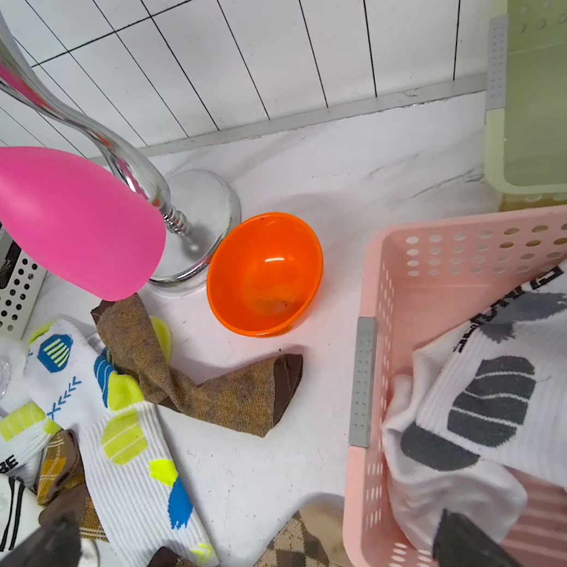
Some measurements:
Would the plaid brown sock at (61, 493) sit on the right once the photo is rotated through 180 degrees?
yes

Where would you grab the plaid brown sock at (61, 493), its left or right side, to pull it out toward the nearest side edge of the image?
left

